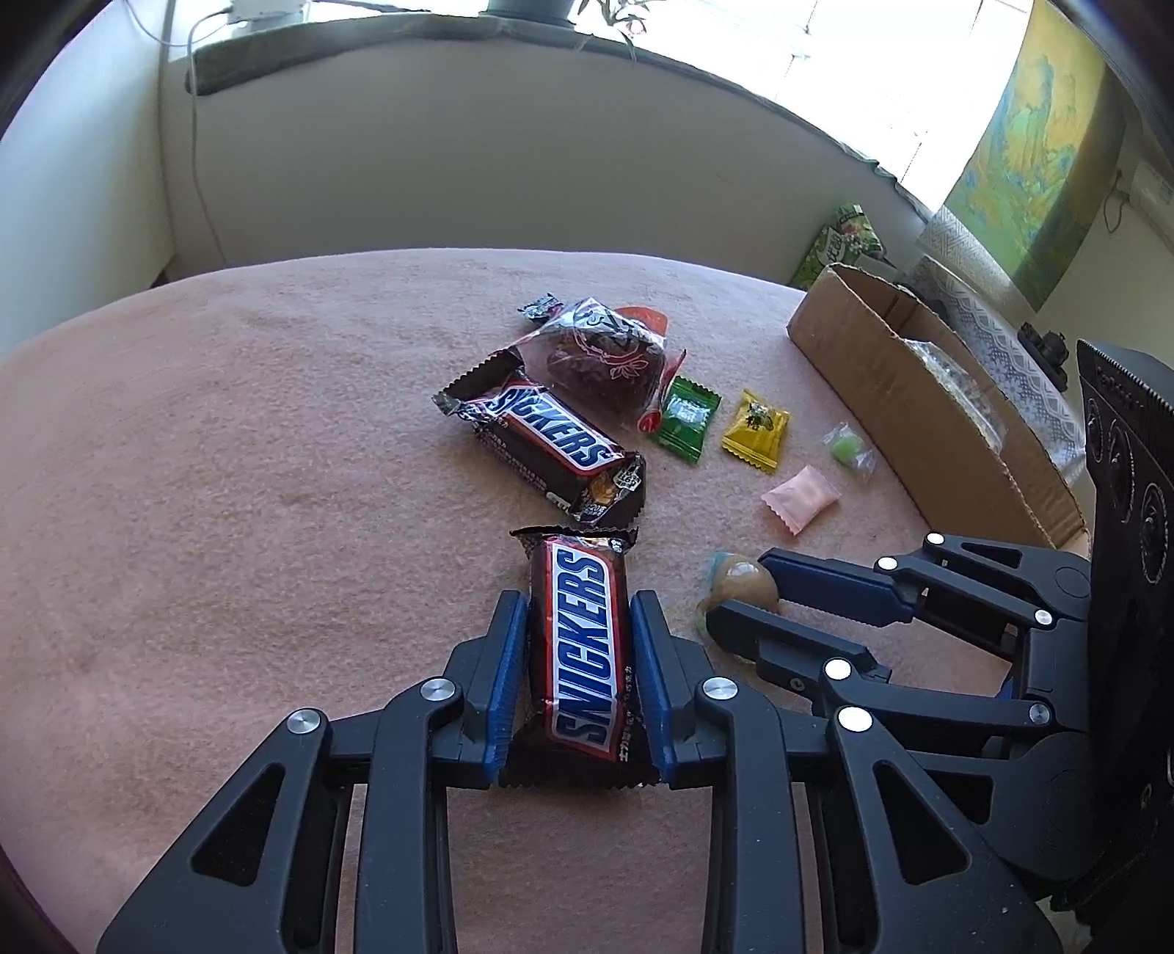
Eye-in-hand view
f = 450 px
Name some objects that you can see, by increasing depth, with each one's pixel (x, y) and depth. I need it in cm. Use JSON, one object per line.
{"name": "clear plastic snack package", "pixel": [618, 363], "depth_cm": 16.9}
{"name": "pink candy packet", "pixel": [797, 501], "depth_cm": 17.9}
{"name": "yellow candy packet", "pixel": [756, 434], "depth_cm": 19.5}
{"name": "green snack bag", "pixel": [689, 407], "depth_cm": 19.6}
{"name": "clear plastic snack package", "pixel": [847, 448], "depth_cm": 20.4}
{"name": "cardboard box", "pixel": [852, 324], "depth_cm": 21.9}
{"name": "green snack bag", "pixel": [851, 221], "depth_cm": 67.8}
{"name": "green snack bag", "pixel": [830, 246], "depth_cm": 73.1}

